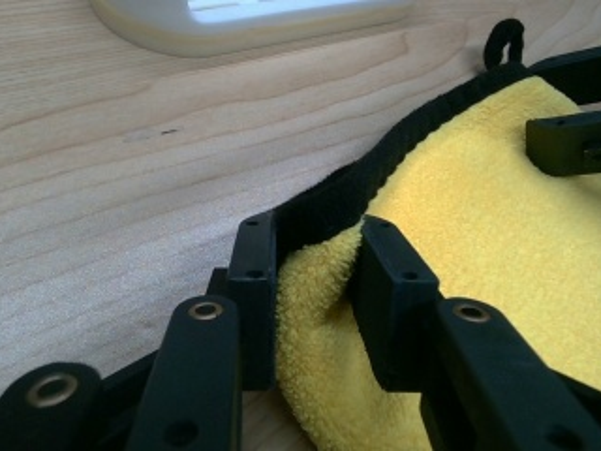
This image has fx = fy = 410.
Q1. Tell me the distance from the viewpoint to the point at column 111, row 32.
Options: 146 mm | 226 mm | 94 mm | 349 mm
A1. 146 mm

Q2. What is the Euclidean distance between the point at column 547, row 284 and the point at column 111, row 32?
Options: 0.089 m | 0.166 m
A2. 0.166 m

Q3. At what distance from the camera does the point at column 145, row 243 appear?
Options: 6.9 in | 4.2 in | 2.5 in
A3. 4.2 in

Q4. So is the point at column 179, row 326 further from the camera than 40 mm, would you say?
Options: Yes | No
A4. Yes

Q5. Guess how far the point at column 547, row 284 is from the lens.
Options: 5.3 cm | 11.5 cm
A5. 11.5 cm

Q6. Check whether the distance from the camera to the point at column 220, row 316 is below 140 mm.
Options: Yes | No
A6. Yes

